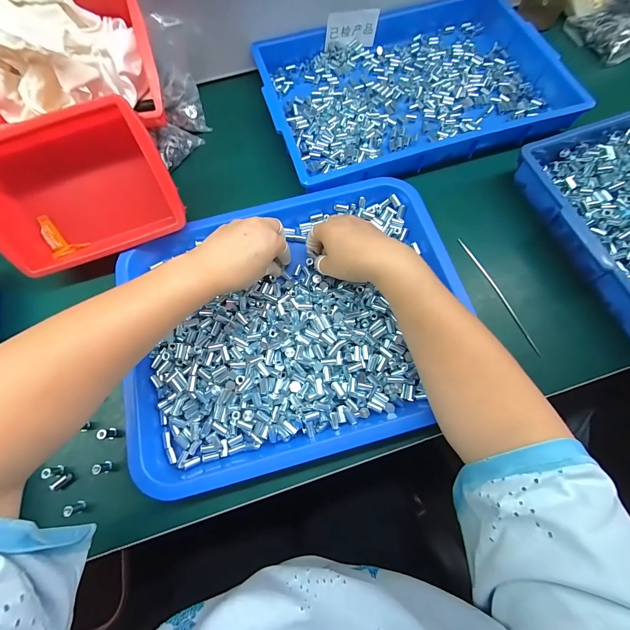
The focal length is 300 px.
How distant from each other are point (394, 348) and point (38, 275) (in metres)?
0.427

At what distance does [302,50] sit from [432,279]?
476 millimetres

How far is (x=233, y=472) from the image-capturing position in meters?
0.306

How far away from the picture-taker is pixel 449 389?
265 millimetres

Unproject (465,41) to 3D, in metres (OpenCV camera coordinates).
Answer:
(0.253, -0.457, 0.508)

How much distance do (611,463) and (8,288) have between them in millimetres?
864

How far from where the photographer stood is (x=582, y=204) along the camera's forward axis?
37.7 cm

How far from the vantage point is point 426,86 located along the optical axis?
47.7cm

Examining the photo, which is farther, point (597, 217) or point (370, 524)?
point (370, 524)

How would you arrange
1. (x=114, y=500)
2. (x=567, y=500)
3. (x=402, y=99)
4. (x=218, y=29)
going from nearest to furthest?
(x=567, y=500)
(x=114, y=500)
(x=402, y=99)
(x=218, y=29)

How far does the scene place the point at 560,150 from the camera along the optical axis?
0.416 m

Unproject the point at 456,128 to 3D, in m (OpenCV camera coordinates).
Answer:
(0.209, -0.276, 0.450)

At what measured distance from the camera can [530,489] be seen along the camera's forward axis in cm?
22.1

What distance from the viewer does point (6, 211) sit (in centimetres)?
35.2

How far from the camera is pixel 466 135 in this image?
1.361 ft

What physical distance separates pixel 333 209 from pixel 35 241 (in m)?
0.375

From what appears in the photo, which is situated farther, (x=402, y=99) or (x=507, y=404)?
(x=402, y=99)

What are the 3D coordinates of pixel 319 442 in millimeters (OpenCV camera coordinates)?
(4, 131, 312)

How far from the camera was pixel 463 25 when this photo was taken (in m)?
0.520

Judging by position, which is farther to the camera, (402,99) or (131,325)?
(402,99)

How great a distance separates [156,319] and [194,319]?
0.099 m

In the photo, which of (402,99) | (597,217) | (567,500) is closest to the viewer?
(567,500)

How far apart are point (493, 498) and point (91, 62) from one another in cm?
57.8
